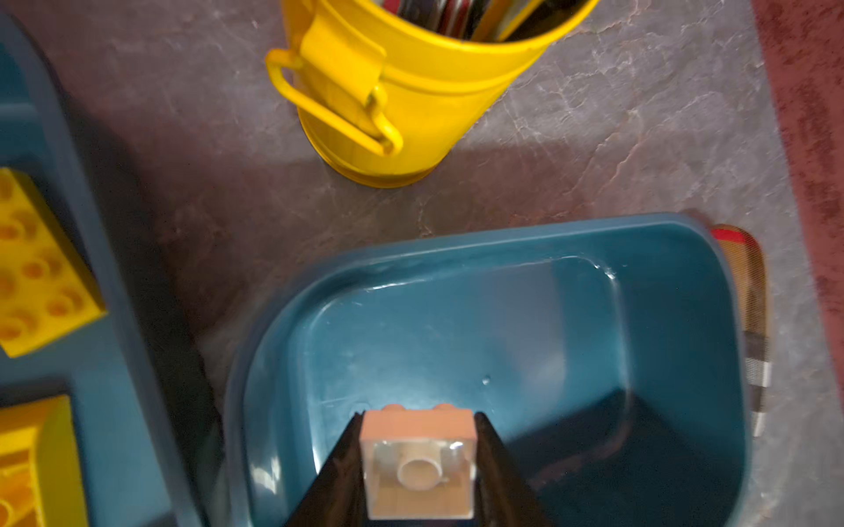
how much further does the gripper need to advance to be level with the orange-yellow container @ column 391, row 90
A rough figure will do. Something like 3 cm.
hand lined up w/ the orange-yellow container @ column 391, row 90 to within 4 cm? no
